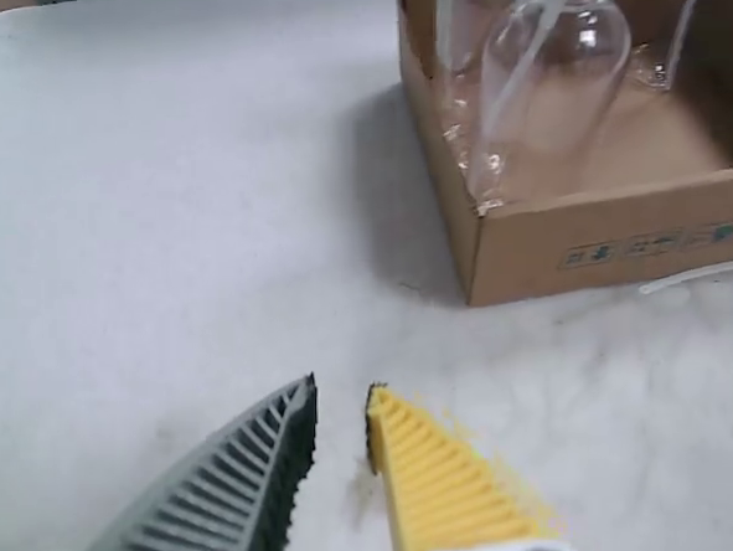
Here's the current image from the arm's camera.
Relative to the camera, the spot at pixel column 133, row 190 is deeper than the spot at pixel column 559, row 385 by 72mm.
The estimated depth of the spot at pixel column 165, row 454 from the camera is 182mm.
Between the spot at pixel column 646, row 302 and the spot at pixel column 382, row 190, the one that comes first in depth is the spot at pixel column 646, row 302.
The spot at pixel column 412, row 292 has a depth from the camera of 214mm.
